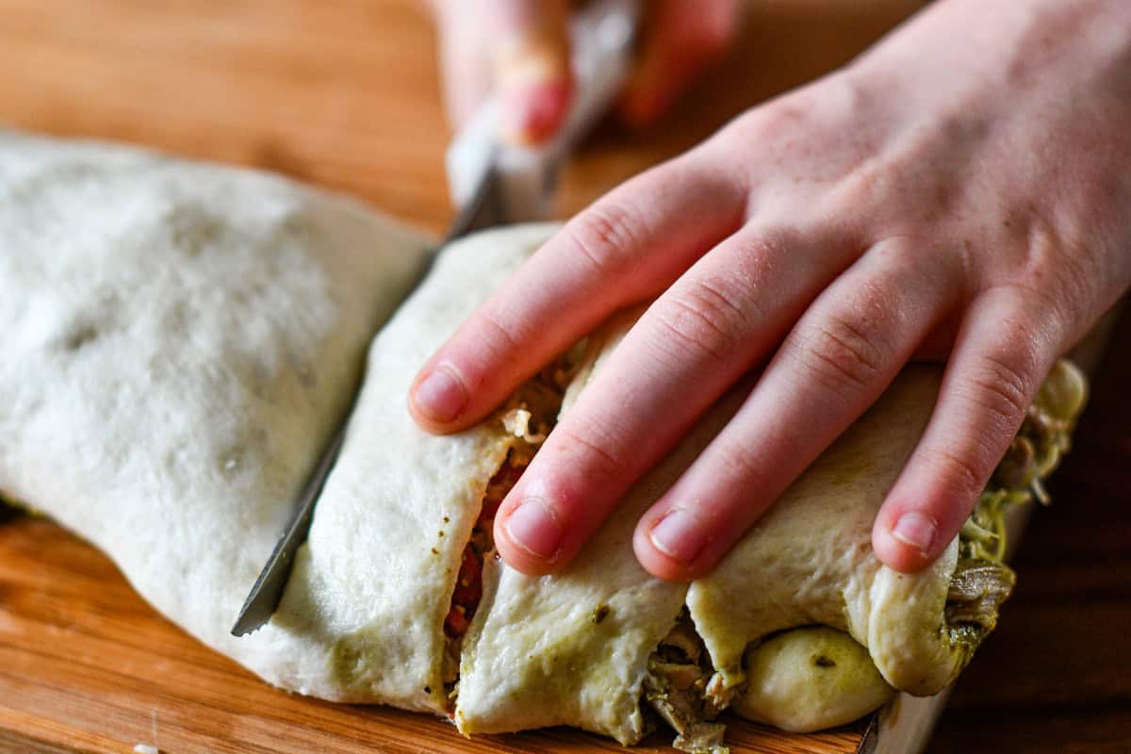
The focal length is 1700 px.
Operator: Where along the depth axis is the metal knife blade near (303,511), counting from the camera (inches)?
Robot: approx. 13.3in
